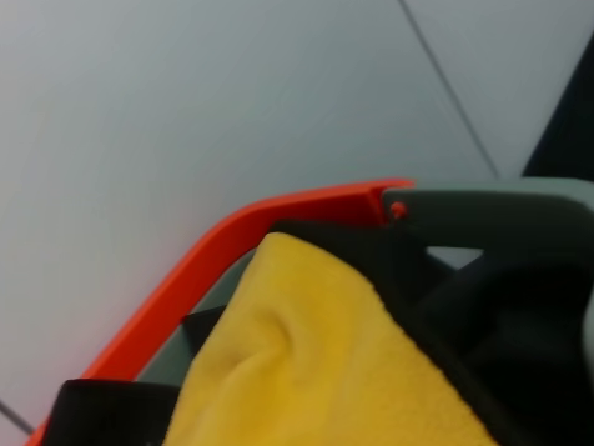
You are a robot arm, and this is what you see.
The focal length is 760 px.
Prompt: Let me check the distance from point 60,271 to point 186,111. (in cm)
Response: 7.0 centimetres

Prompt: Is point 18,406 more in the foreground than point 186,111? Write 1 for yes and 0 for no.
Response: 1

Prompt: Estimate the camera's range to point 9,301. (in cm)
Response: 21.4 centimetres

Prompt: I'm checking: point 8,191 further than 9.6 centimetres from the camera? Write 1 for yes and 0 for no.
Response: 1

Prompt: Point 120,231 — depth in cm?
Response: 23.7 centimetres

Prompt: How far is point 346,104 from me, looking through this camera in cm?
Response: 30.2 centimetres

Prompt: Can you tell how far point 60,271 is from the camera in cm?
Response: 22.4 centimetres

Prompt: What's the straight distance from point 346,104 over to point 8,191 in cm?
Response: 13.9 centimetres

